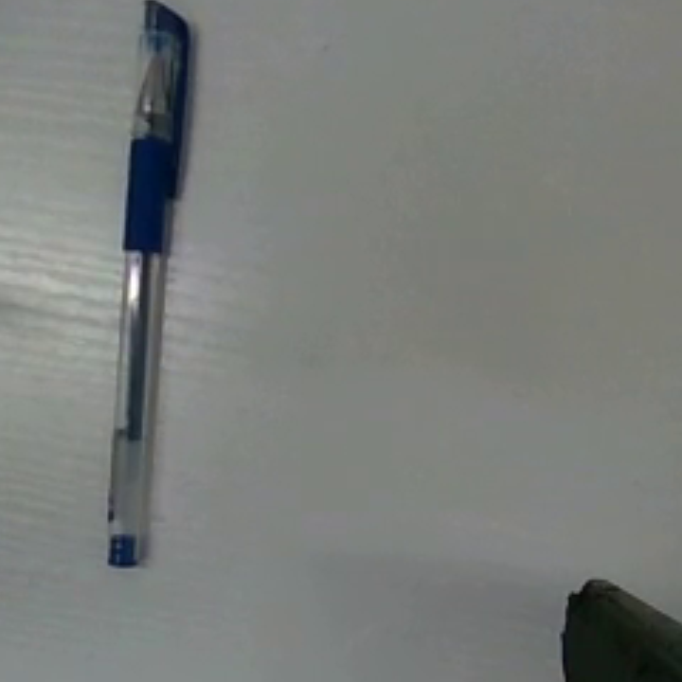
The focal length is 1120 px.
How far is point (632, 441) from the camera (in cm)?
29.0
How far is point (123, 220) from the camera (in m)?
0.299
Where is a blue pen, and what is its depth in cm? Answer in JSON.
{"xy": [157, 140], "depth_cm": 28.9}
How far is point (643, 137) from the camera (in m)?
0.285
